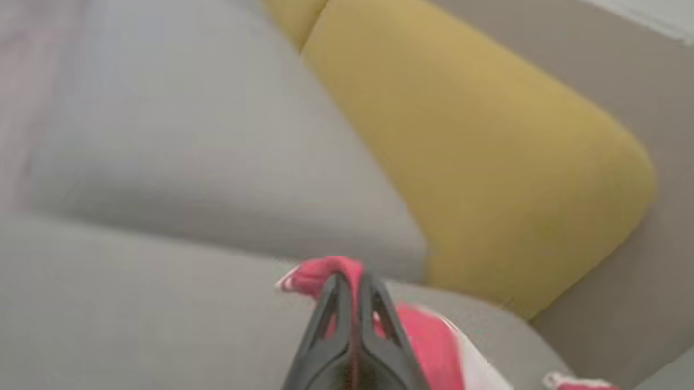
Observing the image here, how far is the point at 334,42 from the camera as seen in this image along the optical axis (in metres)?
1.193

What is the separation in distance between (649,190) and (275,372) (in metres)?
0.805

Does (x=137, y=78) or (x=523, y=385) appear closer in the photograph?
(x=523, y=385)

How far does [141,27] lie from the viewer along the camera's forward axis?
0.627 meters

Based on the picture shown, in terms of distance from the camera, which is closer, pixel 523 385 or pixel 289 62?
pixel 523 385

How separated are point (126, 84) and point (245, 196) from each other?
182 millimetres

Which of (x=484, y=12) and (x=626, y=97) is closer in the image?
(x=626, y=97)

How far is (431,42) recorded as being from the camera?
92.8 centimetres

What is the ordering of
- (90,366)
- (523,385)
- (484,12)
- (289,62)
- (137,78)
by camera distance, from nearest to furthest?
1. (90,366)
2. (523,385)
3. (137,78)
4. (289,62)
5. (484,12)

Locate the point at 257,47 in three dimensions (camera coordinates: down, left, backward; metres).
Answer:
(-0.309, 0.188, -0.914)

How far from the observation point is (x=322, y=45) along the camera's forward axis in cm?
123.4

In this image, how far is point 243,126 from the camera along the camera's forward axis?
1.854ft

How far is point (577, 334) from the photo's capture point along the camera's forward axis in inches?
30.85

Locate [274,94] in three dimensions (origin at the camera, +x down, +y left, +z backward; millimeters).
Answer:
(-169, 123, -731)

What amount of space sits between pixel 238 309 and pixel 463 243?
526 mm

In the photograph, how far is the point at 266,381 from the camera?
0.763 ft

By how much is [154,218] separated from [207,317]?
0.229 meters

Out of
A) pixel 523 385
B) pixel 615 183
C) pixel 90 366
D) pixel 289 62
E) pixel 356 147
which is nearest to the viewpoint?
pixel 90 366

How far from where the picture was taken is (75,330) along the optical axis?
19.4 centimetres

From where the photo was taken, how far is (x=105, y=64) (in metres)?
0.497

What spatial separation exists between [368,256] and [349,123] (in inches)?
18.85

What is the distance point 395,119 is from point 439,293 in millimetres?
485

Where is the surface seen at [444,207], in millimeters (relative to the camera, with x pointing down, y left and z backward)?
(24, -176, -743)
